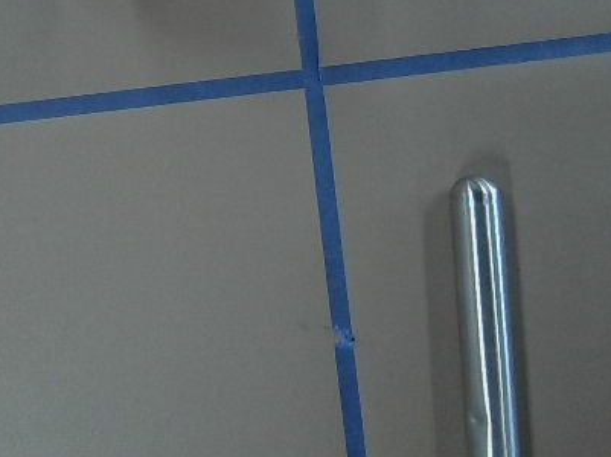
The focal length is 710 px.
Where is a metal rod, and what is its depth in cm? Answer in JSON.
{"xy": [486, 355], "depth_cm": 35.1}
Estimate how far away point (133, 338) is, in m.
0.368
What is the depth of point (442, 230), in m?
0.363
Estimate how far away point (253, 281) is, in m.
0.366
